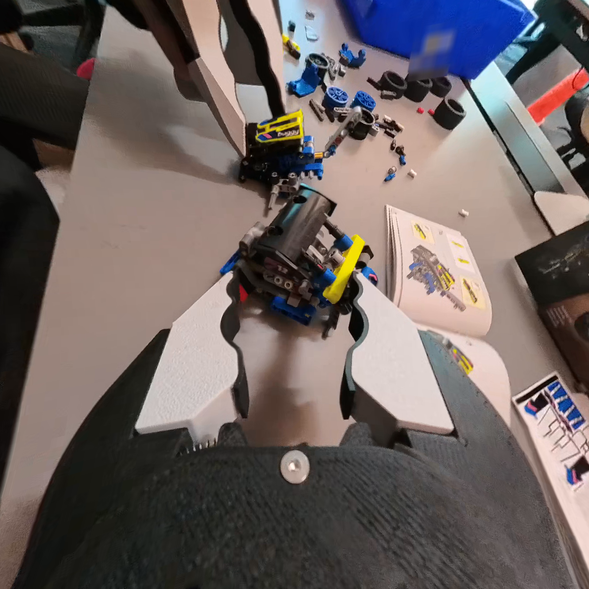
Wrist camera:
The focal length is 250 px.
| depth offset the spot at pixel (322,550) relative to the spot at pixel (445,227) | -25.7 cm. |
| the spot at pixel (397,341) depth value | 8.4 cm. |
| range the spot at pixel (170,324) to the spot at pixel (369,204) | 23.2 cm. |
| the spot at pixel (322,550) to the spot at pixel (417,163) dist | 40.0 cm. |
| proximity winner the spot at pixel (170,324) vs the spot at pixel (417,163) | The spot at pixel (170,324). |
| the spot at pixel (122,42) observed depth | 25.4 cm. |
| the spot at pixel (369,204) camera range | 27.4 cm. |
